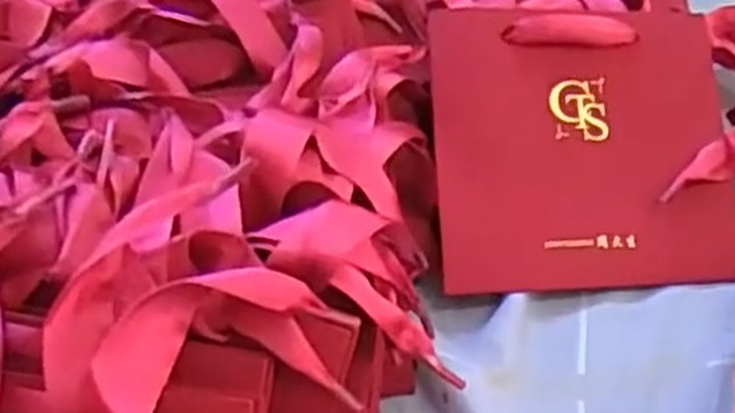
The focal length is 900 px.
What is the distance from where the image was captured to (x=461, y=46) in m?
0.43

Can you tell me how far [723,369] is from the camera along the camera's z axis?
356 millimetres

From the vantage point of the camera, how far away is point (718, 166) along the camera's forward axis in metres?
0.41

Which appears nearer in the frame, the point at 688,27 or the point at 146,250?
the point at 146,250

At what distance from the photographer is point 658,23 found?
1.464ft

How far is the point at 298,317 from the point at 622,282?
18.4 cm

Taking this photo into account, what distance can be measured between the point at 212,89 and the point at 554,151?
6.23 inches

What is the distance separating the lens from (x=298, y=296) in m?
0.28

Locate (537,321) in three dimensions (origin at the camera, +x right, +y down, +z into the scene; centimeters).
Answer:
(7.4, 5.0, 38.7)

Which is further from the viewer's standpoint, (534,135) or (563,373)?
(534,135)

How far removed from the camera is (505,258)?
1.311 ft

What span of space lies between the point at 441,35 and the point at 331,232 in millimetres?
177

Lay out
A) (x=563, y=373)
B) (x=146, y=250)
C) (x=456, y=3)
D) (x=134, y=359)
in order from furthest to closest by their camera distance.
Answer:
(x=456, y=3), (x=563, y=373), (x=146, y=250), (x=134, y=359)

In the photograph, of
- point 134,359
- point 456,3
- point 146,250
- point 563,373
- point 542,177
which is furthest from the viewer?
point 456,3

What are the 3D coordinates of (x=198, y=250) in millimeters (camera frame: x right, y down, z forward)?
(-51, 14, 282)

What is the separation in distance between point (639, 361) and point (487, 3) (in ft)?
0.64

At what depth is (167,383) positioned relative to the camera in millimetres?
265

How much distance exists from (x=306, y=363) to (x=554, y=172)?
18.6cm

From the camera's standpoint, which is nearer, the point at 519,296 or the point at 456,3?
the point at 519,296

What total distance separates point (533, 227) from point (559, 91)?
0.07 metres

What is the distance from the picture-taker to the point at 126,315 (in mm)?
265

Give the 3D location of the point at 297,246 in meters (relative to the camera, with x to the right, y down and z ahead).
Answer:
(-0.022, 0.013, 0.288)

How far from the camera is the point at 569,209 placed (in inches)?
16.03
